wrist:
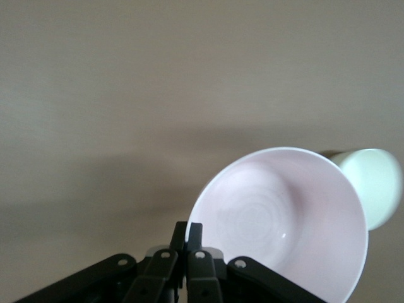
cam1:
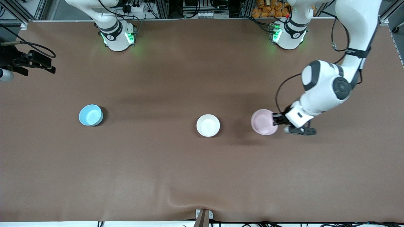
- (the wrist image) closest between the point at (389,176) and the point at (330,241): The point at (330,241)
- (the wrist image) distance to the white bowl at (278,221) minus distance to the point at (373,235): -21.6 cm
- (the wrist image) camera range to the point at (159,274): 10.4 cm
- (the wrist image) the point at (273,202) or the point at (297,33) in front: The point at (273,202)
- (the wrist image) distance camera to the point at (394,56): 37.5 cm
